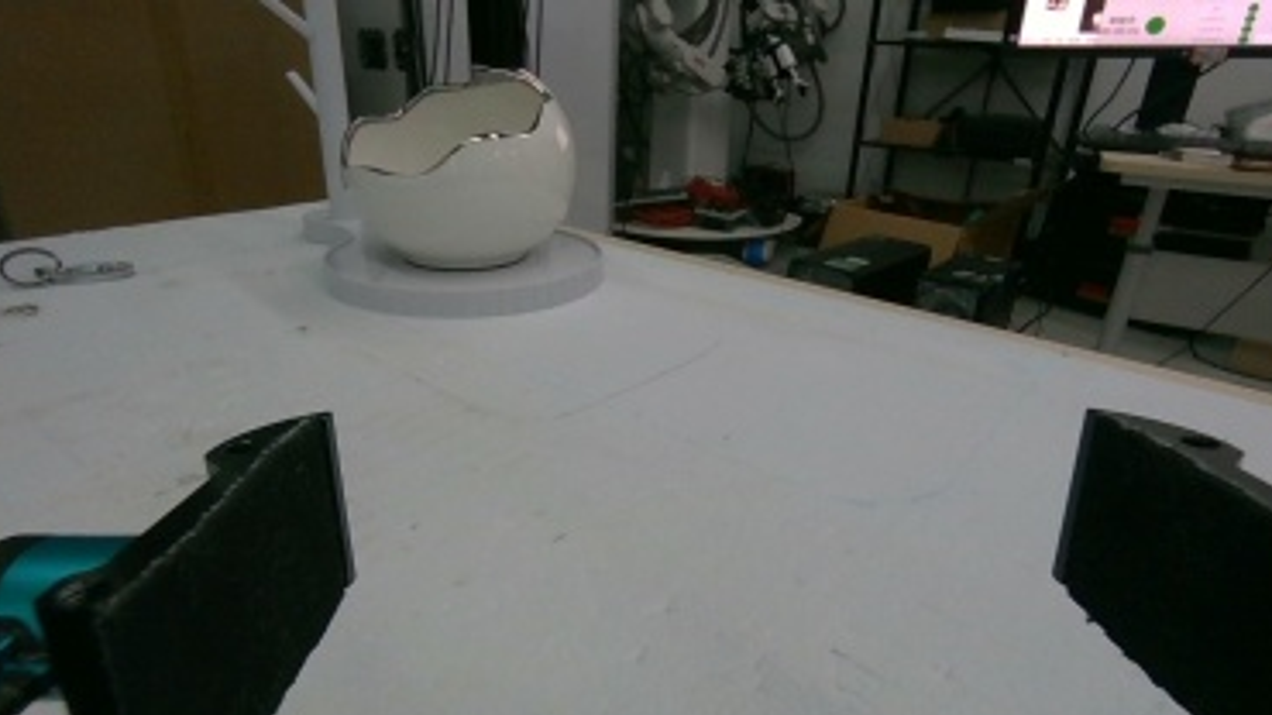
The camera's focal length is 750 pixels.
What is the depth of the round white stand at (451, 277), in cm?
42.3
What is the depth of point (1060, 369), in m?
0.346
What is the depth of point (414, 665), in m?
0.176
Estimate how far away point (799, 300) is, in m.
0.428
